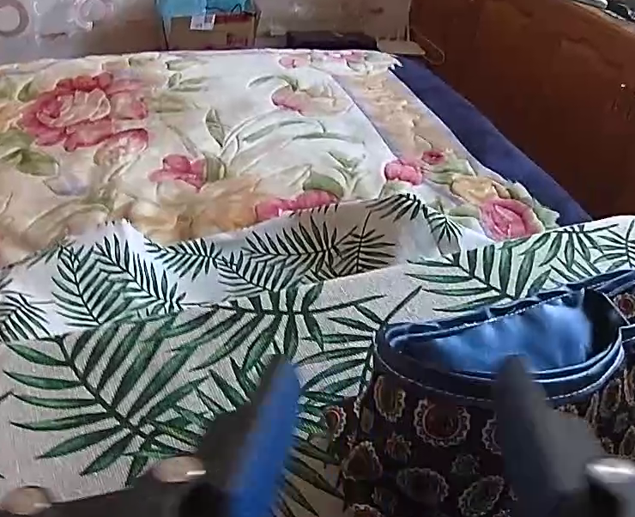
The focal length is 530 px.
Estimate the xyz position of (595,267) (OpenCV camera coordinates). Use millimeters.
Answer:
(172, 7, 299)

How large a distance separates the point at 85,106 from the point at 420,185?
643 mm

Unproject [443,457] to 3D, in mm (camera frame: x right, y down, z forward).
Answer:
(38, 62, 155)

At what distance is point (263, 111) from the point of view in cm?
98.1

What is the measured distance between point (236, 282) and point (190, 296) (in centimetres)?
5.4

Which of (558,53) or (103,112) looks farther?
(558,53)

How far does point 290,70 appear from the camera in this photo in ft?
3.741

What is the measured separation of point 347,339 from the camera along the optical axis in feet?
0.782

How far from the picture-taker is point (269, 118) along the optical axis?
0.959 m

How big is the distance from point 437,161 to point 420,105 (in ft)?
0.794

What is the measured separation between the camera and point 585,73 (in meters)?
1.278

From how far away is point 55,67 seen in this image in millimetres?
1022

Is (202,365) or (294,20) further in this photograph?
(294,20)

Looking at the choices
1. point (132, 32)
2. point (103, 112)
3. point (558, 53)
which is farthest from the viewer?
point (132, 32)

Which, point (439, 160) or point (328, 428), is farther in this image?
point (439, 160)

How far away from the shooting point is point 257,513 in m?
0.080

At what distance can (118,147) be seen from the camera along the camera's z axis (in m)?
0.825

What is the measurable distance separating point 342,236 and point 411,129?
45.8 cm

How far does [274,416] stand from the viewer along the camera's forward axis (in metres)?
0.098

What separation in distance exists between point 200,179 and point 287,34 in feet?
3.952

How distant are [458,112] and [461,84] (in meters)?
0.785

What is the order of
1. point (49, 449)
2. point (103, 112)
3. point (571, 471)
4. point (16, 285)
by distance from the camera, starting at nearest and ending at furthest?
1. point (571, 471)
2. point (49, 449)
3. point (16, 285)
4. point (103, 112)

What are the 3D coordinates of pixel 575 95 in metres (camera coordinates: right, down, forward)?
(0.720, -0.464, 1.330)
